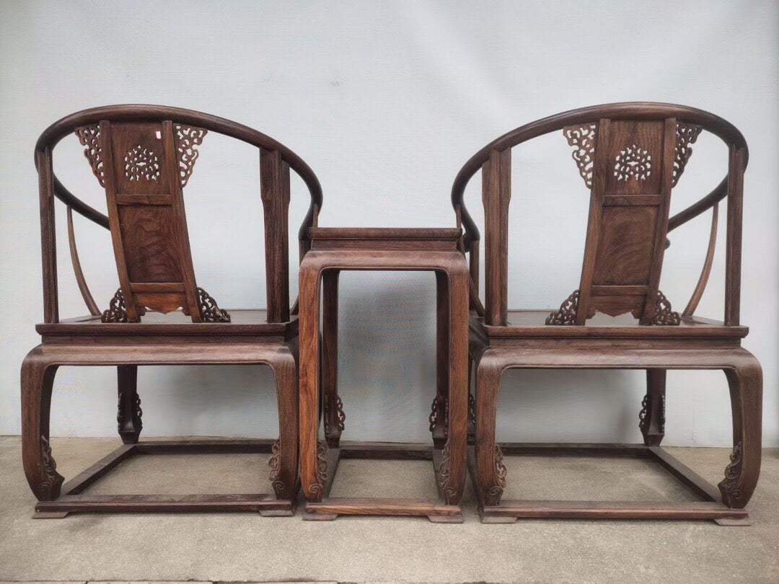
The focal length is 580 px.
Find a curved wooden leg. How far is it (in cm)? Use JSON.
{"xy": [309, 380], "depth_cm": 145.6}
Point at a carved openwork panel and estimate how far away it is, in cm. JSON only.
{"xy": [625, 222], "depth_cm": 139.1}
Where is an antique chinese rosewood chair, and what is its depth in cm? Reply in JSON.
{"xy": [617, 286], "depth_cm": 142.0}
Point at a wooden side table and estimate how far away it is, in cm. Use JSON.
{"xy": [449, 368], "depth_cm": 147.2}
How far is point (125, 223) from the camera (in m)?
1.415
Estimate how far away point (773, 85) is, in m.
2.041
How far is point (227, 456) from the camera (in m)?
1.948
